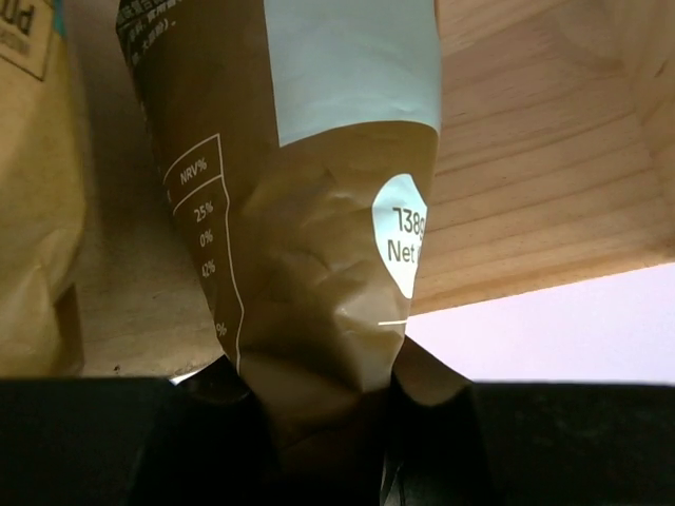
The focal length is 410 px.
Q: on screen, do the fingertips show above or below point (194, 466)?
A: The fingertips appear above point (194, 466) in the photo.
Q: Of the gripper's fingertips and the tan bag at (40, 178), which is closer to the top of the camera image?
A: The tan bag at (40, 178) is nearer the top of the camera image than the gripper's fingertips.
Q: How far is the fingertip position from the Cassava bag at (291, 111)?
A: The gap is 8.0 cm.
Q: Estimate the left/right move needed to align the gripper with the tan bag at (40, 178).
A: Just about 5.4 cm left.
